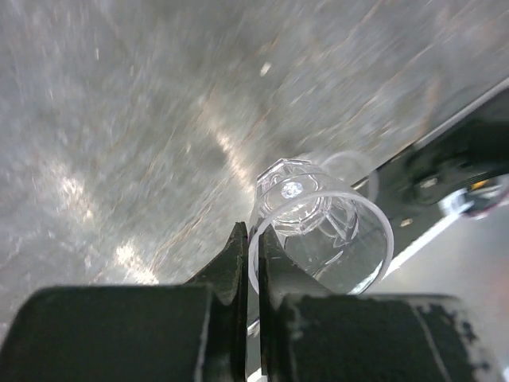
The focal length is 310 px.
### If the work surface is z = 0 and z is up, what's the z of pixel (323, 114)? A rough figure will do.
0 inches

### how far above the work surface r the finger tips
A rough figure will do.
6 inches

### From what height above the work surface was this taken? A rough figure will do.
11 inches

